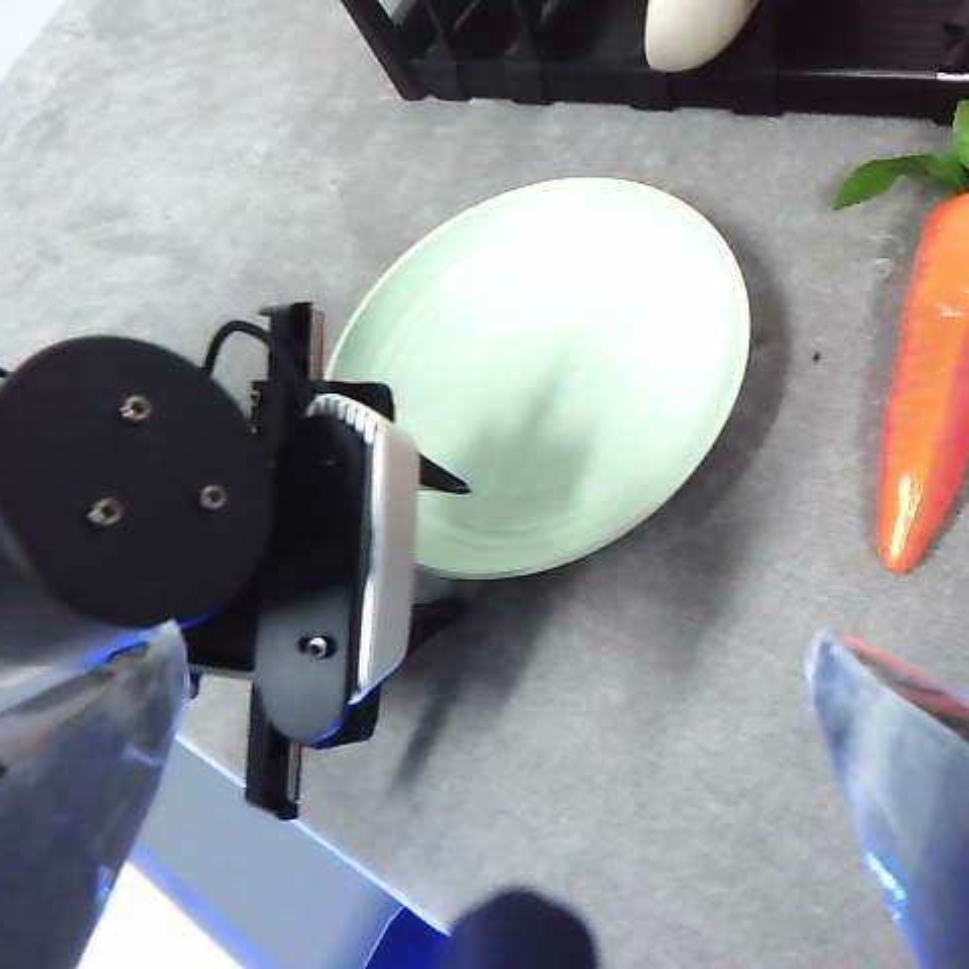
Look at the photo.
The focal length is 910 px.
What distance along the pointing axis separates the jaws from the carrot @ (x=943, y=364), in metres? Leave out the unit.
0.189
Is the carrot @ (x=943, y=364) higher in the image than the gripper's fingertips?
yes
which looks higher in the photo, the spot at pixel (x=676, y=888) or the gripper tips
the gripper tips
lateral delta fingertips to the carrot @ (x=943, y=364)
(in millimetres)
right by 150
